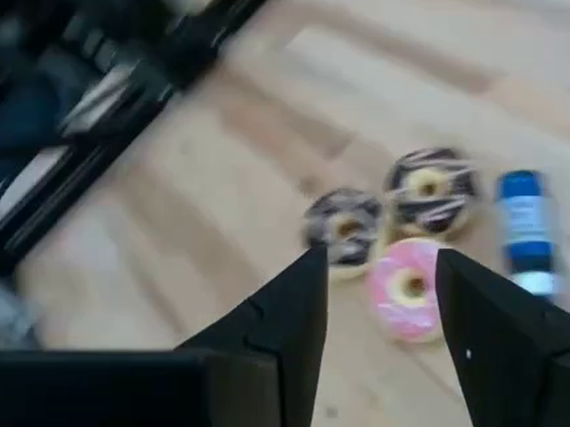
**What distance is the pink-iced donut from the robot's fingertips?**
around 241 millimetres

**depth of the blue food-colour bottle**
around 325 millimetres

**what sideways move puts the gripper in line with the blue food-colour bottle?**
right 124 millimetres

